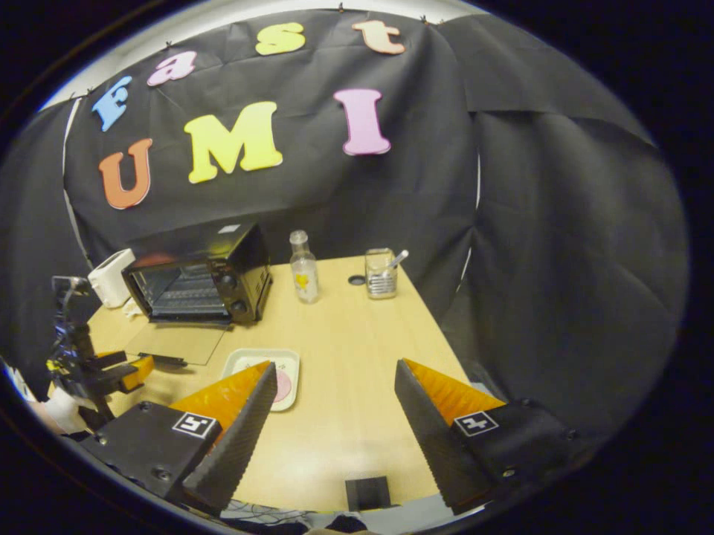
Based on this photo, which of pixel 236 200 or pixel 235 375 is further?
pixel 236 200

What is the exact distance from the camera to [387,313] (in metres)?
0.53

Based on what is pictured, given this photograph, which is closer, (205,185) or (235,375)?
(235,375)

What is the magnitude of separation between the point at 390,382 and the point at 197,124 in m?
1.02

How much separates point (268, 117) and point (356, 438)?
98.0 centimetres

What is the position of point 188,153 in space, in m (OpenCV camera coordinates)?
(-0.574, -0.468, 0.589)

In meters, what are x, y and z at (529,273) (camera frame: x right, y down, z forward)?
(0.576, 0.018, 0.641)

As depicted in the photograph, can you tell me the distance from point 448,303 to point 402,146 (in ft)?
2.66

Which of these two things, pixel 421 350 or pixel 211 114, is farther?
pixel 211 114

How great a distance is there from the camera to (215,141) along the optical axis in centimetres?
60.9

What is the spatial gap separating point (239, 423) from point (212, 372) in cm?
40.1

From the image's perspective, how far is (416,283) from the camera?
1.00m

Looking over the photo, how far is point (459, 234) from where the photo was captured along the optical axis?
2.958ft

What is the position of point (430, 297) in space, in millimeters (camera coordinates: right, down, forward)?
(339, 154, 1055)

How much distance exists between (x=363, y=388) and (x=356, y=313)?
222 mm

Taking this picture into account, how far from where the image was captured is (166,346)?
0.40 meters

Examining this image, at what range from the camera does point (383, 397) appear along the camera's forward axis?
32.7 centimetres

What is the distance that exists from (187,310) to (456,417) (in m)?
0.62

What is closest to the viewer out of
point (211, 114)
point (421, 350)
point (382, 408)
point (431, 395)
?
point (431, 395)

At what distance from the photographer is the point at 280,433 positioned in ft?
0.85

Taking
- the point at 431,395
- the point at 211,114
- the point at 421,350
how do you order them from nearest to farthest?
the point at 431,395, the point at 421,350, the point at 211,114

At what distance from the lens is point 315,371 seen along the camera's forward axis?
38.5 cm

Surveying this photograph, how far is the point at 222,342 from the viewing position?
1.428ft
